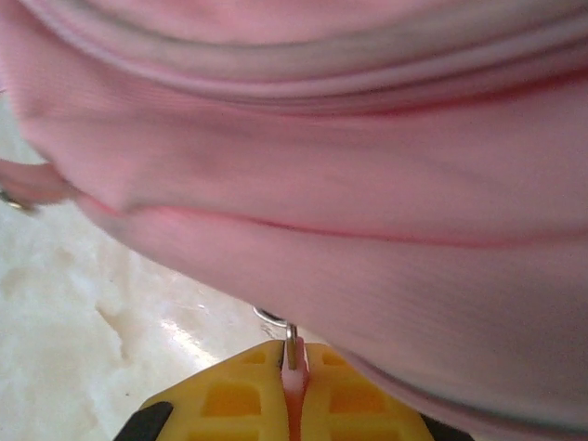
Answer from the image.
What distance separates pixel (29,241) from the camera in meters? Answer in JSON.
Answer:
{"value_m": 0.162}
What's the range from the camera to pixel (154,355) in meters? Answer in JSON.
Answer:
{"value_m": 0.133}
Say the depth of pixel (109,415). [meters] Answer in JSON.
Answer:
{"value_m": 0.133}
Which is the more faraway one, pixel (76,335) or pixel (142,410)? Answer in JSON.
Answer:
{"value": "pixel (76,335)"}
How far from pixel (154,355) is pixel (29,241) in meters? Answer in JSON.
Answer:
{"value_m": 0.083}
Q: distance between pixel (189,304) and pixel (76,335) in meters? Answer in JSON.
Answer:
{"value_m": 0.052}
